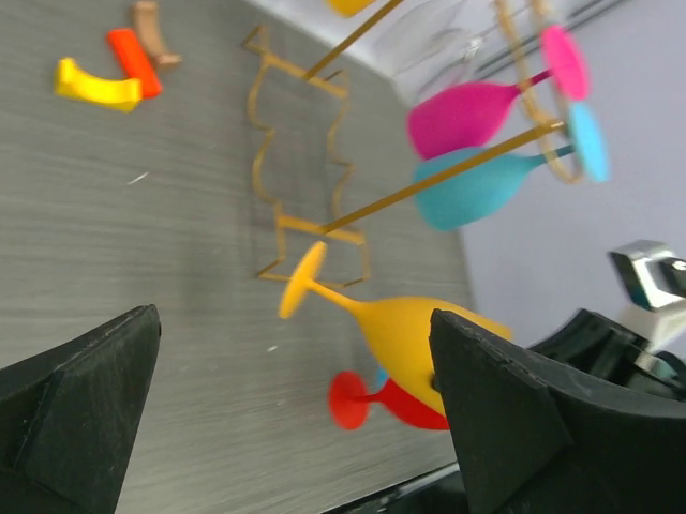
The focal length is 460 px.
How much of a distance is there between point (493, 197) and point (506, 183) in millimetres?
18

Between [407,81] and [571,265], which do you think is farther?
[407,81]

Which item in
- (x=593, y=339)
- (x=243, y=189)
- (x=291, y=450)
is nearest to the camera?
(x=593, y=339)

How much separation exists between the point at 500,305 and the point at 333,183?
44.6 cm

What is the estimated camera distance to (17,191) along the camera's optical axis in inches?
14.88

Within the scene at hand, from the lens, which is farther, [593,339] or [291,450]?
[291,450]

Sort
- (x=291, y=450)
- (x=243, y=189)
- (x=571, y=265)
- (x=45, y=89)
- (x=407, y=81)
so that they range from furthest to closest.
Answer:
(x=407, y=81) > (x=571, y=265) > (x=243, y=189) > (x=291, y=450) > (x=45, y=89)

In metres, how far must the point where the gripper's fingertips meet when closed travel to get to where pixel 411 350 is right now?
0.23

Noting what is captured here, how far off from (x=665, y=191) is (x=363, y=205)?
47.9 cm

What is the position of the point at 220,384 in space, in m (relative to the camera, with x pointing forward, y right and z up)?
(0.476, -0.130, -0.135)

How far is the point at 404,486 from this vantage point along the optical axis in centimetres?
64.4

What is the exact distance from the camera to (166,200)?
0.48m

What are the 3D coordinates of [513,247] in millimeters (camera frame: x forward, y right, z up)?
(926, 327, 17)

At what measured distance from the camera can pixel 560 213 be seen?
87.6cm

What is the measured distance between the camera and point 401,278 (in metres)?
0.77

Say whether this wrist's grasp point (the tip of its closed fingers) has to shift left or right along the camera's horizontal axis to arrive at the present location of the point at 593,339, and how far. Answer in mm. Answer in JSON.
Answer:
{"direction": "right", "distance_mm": 181}

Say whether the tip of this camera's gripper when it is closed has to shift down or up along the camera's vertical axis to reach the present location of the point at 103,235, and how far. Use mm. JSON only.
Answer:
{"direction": "up", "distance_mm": 40}

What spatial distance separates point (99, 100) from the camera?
445 millimetres

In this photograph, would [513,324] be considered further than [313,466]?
Yes

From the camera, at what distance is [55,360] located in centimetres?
9.2

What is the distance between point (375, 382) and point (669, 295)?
0.41 m

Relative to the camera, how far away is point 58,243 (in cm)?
39.3

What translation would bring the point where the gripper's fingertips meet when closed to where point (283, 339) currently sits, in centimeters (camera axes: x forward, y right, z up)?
(40.7, -5.6, -8.2)

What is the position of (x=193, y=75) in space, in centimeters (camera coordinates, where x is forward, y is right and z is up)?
(55.9, -18.6, 22.6)

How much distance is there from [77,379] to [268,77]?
64.0 centimetres

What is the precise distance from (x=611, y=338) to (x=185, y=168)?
43.3 centimetres

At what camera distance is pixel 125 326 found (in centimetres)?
11.8
